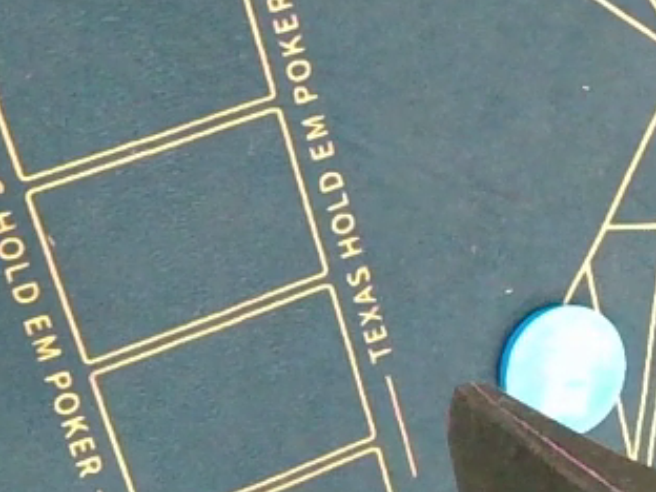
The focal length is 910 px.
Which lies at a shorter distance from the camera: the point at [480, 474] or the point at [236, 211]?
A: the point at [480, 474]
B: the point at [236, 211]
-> A: the point at [480, 474]
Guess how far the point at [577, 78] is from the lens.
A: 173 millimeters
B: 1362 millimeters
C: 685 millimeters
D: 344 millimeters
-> D: 344 millimeters
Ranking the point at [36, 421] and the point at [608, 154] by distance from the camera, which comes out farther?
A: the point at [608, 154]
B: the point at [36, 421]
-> A: the point at [608, 154]
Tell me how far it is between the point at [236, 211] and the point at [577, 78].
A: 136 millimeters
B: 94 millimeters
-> A: 136 millimeters
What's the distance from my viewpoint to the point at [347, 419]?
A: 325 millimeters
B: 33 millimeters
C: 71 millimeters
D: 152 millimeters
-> A: 325 millimeters
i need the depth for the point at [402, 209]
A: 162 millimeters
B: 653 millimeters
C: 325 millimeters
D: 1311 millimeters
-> C: 325 millimeters
